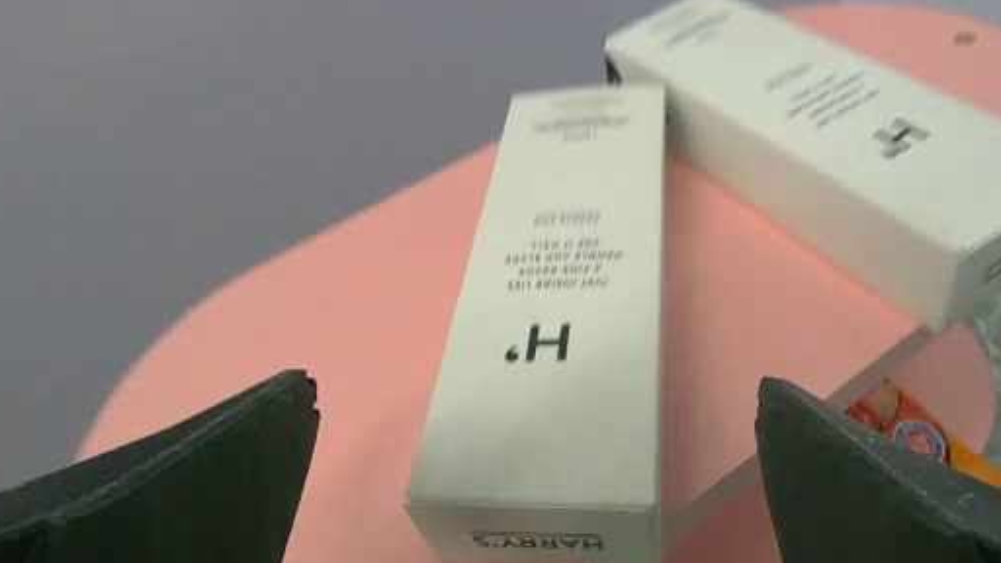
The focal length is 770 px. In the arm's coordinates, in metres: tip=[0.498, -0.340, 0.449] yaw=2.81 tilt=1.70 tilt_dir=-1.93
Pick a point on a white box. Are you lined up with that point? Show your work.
White box: at (538, 464)
Going straight down, the gripper lands at: (559, 483)
Error right in the picture ≈ -0.005 m
Error up in the picture ≈ 0.006 m
Picture right, in the arm's axes = (cos(yaw), sin(yaw)) = (cos(2.81), sin(2.81)) = (-0.946, 0.326)
Picture up, in the arm's axes = (-sin(yaw), cos(yaw)) = (-0.326, -0.946)
Move = error right × picture right + error up × picture up = -0.005 × (-0.946, 0.326) + 0.006 × (-0.326, -0.946) = (0.003, -0.007) m
Goal = tip + move = (0.498, -0.340) + (0.003, -0.007) = (0.501, -0.347) m
Length of the move = √(0.003² + (-0.007)²) = 0.008 m
Lined up (within 0.02 m)? 0.008 < 0.02, so yes
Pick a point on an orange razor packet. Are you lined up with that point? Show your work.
Orange razor packet: at (886, 409)
Going straight down, the gripper lands at: (559, 483)
Error right in the picture ≈ 0.130 m
Error up in the picture ≈ 0.137 m
Picture right, in the arm's axes = (cos(yaw), sin(yaw)) = (cos(2.81), sin(2.81)) = (-0.946, 0.326)
Picture up, in the arm's axes = (-sin(yaw), cos(yaw)) = (-0.326, -0.946)
Move = error right × picture right + error up × picture up = 0.130 × (-0.946, 0.326) + 0.137 × (-0.326, -0.946) = (-0.168, -0.087) m
Goal = tip + move = (0.498, -0.340) + (-0.168, -0.087) = (0.330, -0.427) m
Length of the move = √((-0.168)² + (-0.087)²) = 0.189 m
Lined up (within 0.02 m)? 0.189 ≥ 0.02, so no
